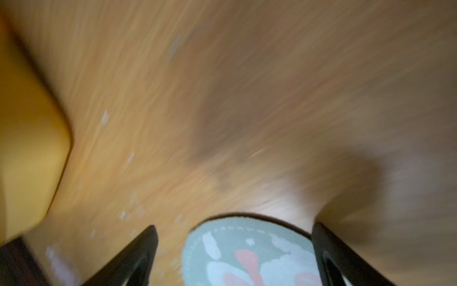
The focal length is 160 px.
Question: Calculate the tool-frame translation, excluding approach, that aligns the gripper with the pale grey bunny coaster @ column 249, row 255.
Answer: right: 1.5 centimetres, down: 3.6 centimetres

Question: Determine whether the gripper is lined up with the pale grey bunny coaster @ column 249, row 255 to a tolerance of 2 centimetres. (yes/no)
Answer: no

